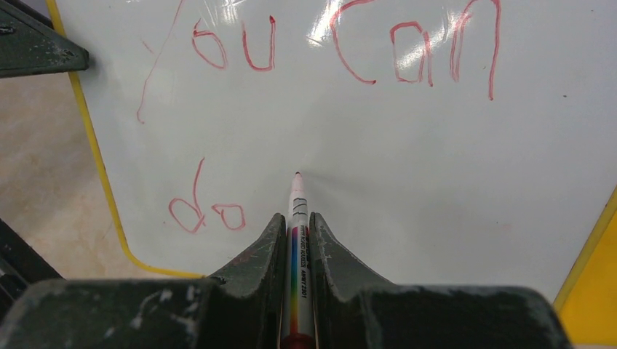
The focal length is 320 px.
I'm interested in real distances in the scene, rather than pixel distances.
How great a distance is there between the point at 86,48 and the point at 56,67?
0.074ft

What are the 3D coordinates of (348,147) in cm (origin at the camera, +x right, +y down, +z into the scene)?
(2.5, -1.8, 19.8)

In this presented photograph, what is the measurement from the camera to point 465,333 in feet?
0.102

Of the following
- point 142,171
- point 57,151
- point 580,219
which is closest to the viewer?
point 580,219

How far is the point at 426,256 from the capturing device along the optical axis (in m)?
0.223

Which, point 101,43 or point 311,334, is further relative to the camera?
point 101,43

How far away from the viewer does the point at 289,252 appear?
4.61 inches

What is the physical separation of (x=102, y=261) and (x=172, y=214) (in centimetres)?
13.8

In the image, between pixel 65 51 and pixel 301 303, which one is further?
pixel 65 51

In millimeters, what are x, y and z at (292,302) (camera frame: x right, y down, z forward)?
(-5, 38, 95)

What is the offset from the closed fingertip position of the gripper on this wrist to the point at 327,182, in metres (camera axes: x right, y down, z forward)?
(0.017, -0.017, 0.063)

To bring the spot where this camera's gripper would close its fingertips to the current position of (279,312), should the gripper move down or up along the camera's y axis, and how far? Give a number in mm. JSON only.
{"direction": "down", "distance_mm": 18}

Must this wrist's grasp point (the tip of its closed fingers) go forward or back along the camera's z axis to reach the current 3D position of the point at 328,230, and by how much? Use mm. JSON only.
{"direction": "back", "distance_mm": 32}

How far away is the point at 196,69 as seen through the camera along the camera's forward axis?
0.632 feet

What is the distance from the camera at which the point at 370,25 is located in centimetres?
16.6

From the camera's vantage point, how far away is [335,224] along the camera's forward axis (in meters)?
0.225

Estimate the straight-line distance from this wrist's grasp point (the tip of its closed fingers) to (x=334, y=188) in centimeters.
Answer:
6.9

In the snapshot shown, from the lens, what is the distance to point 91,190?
359mm

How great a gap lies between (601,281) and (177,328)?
0.314 metres

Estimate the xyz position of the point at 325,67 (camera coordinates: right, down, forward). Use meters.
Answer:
(0.010, -0.062, 0.179)

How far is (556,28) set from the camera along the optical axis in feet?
0.501

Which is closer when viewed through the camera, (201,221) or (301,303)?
(301,303)

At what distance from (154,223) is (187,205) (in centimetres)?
3.9

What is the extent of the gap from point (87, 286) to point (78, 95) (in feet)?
0.769

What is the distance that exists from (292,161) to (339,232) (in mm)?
63

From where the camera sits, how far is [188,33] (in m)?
0.184

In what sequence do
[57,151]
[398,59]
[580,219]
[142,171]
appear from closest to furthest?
[398,59], [580,219], [142,171], [57,151]
